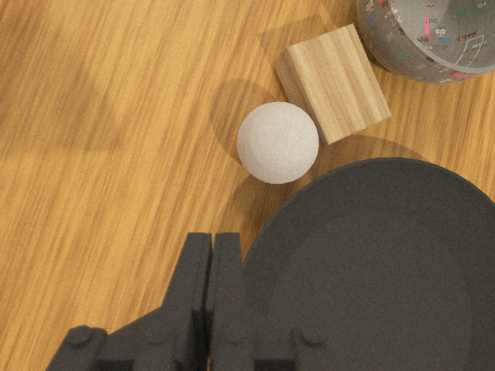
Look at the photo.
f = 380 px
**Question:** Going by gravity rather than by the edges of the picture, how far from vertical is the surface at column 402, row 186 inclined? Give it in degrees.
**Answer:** 51

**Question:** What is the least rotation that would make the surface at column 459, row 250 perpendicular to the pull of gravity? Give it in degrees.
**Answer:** 36

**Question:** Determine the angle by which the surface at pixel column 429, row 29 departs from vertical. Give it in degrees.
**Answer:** 90

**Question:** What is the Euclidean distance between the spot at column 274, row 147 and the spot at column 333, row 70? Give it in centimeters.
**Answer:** 6

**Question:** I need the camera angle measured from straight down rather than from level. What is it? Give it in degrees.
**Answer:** 15

